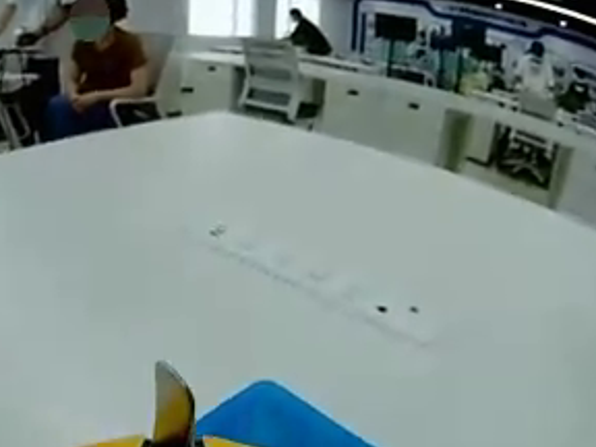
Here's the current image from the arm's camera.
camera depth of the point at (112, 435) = 8.6 in.
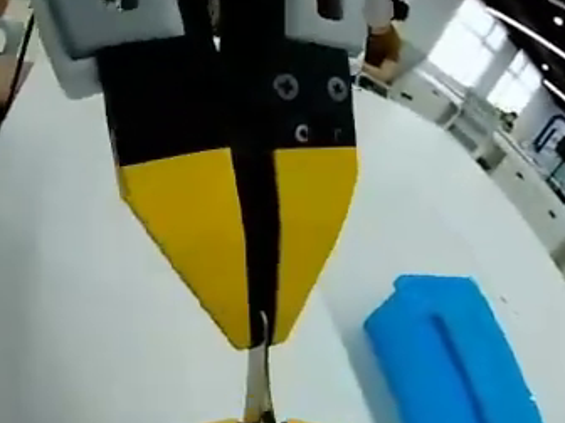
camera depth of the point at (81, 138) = 10.8 in.
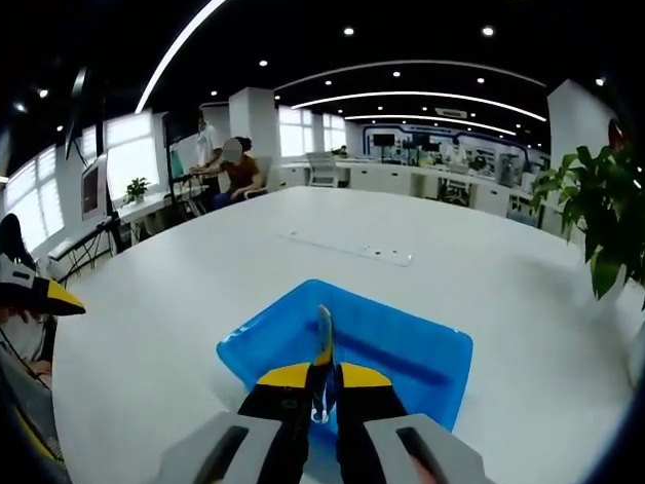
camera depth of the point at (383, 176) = 91.7 in.
